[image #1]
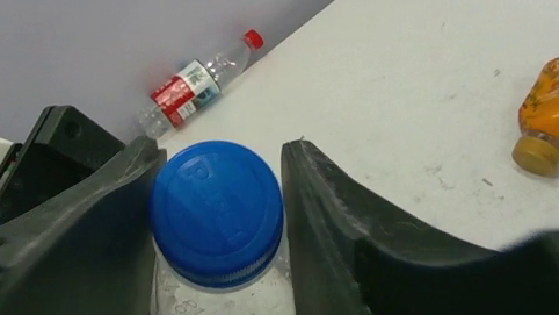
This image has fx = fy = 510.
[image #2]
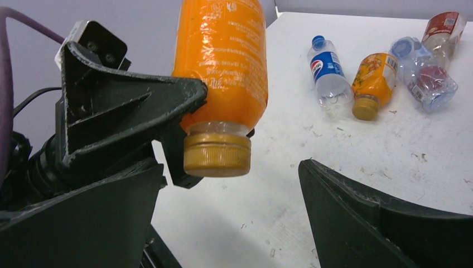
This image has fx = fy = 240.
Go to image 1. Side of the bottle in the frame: left.
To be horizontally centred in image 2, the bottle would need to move left.
